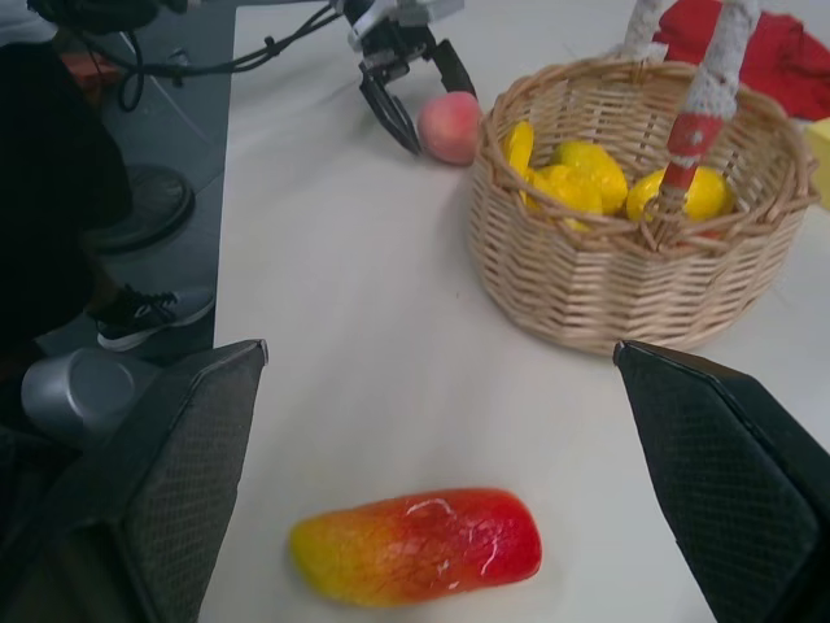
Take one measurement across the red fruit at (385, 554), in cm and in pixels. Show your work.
True span ≈ 10.6 cm
Edge pixels: (302, 571), (534, 524)
Span in pixels = √((534 - 302)² + (571 - 524)²) = 237 px
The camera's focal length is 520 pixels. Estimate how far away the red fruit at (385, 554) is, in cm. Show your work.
Distance = focal length × true span / span in pixels = 520 × 10.6 / 237 = 23.3 cm
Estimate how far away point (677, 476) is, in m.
0.079
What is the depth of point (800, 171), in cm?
27.9
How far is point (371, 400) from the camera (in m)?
0.306
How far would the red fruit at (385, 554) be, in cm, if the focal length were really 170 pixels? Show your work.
Distance = focal length × true span / span in pixels = 170 × 10.6 / 237 = 7.6 cm
